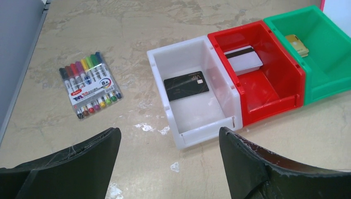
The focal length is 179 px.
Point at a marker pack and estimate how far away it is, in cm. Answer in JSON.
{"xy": [89, 85], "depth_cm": 38.1}
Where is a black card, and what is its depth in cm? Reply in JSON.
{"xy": [185, 85], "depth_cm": 37.9}
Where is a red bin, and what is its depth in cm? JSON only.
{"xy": [273, 109], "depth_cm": 30.9}
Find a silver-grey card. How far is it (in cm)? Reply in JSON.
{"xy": [244, 59], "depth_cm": 38.1}
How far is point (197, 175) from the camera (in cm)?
30.4
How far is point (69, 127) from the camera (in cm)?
35.4
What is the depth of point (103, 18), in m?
0.494
